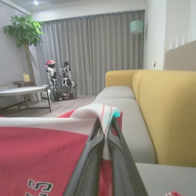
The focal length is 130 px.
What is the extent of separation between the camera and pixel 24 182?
0.413 feet

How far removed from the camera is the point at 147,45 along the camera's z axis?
2.938 m

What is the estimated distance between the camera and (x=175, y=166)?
0.443m

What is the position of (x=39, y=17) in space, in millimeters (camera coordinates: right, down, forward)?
(-1607, -2201, 3861)

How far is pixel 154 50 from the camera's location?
7.439ft

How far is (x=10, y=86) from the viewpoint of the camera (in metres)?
2.685

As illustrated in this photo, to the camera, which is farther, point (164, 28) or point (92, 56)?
point (92, 56)

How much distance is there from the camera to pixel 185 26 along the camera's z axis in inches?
62.69

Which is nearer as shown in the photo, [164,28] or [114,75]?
[164,28]

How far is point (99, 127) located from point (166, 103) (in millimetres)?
552

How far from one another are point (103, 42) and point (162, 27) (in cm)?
217.1

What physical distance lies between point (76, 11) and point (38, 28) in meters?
1.098

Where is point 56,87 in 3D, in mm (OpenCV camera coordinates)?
(-1073, -257, 3536)

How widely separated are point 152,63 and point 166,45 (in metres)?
0.769

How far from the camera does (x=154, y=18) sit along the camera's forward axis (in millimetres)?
2283

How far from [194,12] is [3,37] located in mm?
3405

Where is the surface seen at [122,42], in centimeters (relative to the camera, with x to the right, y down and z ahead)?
(65.4, -147.8, 367.4)

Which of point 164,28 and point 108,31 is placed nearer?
point 164,28

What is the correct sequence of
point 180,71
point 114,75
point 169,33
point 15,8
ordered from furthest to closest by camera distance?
point 15,8
point 114,75
point 169,33
point 180,71

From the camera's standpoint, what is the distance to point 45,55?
13.336 feet

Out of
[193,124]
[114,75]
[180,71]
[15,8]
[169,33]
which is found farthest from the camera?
[15,8]

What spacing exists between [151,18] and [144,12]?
1124 mm

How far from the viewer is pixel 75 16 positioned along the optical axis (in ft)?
12.161
